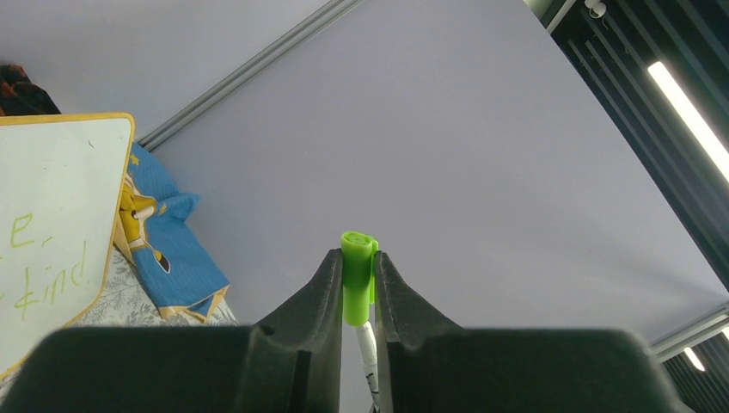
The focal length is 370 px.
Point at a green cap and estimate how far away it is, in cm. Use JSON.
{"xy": [360, 247], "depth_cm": 13.9}
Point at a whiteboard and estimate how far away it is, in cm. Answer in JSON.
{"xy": [64, 152], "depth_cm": 35.9}
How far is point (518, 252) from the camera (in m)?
0.806
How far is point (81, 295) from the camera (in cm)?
47.5
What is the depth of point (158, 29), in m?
0.664
